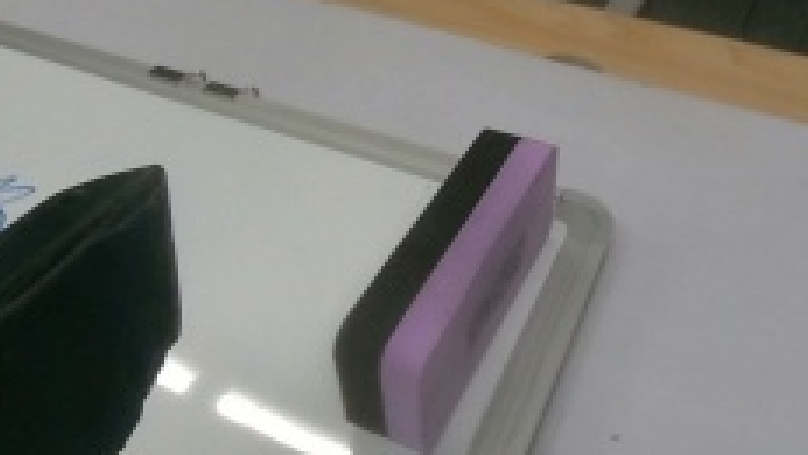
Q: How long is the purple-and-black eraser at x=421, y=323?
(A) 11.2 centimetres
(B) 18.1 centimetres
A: A
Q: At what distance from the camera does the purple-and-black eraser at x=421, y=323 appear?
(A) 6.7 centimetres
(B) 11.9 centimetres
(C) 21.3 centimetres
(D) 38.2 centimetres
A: C
